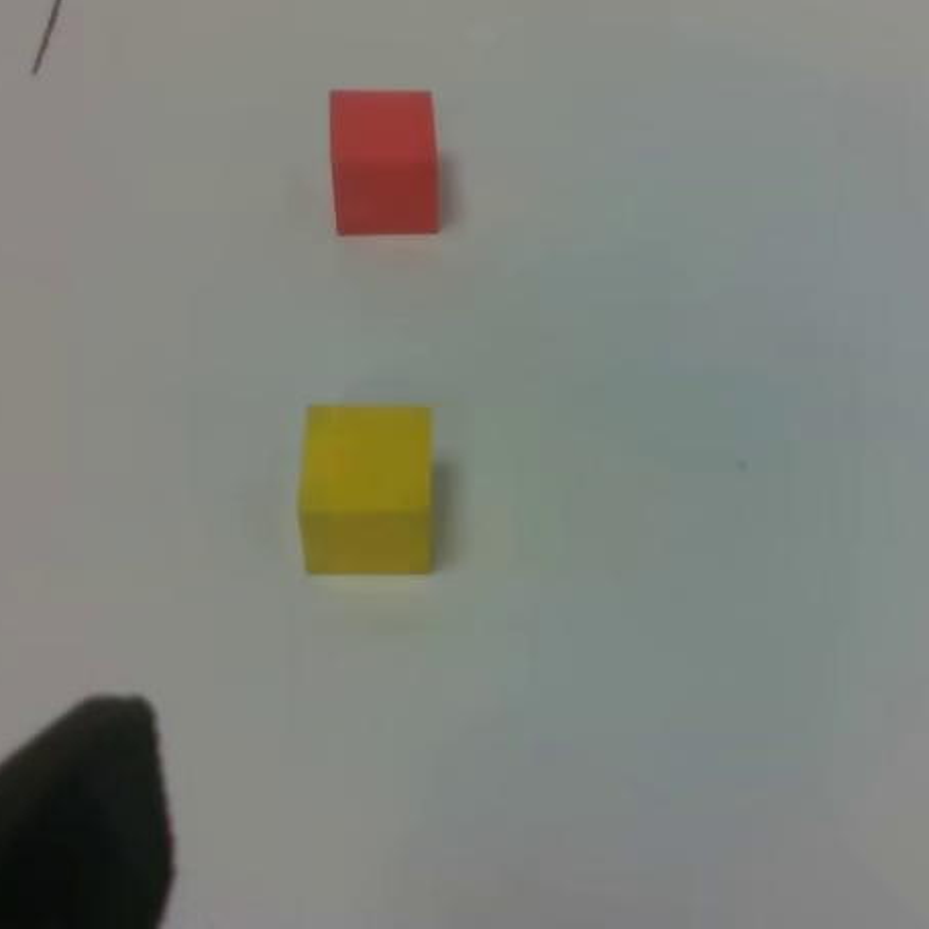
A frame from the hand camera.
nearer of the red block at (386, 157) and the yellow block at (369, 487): The yellow block
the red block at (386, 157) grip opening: 4 cm
